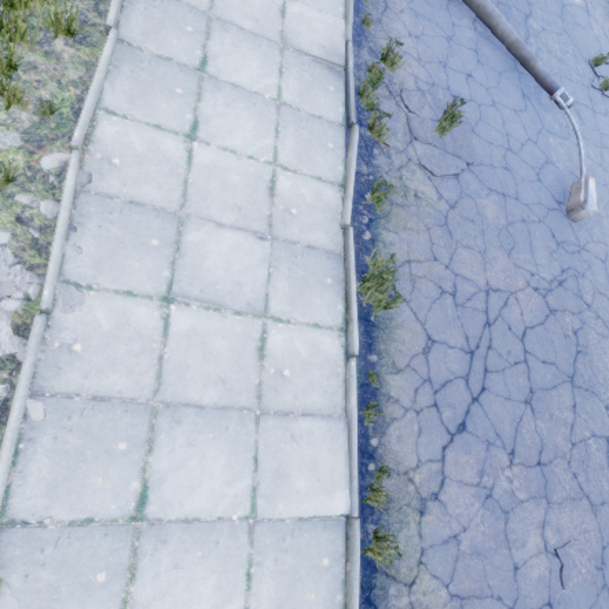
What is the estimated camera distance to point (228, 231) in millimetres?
4925

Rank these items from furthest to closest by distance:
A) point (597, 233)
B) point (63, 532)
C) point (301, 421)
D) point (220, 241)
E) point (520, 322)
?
1. point (597, 233)
2. point (520, 322)
3. point (220, 241)
4. point (301, 421)
5. point (63, 532)

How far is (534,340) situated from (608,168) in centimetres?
522

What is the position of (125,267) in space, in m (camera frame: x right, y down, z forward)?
(-1.73, -0.35, 4.35)

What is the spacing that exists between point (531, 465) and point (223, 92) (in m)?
6.22

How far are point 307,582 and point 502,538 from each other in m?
2.60

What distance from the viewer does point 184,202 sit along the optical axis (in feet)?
15.9

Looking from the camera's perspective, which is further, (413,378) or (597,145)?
(597,145)

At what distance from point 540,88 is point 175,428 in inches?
377

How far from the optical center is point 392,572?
446 centimetres

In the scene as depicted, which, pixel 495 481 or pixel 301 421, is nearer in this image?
pixel 301 421

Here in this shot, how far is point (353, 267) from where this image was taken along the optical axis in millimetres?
5343

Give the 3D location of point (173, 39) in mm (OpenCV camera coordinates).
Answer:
(-1573, -3207, 5481)

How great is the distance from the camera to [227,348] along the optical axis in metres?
4.51

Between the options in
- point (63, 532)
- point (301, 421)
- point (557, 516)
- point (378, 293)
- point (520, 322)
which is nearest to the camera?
point (63, 532)

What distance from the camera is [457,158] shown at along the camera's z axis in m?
7.08

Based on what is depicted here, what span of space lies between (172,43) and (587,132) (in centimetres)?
853

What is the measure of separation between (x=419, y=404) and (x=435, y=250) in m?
2.24

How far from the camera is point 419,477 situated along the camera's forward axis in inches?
195

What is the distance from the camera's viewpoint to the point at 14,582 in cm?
326

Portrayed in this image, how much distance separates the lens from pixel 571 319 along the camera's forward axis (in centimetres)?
706

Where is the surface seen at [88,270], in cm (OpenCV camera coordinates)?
(-202, -31, 420)

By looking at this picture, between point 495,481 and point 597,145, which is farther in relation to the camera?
point 597,145
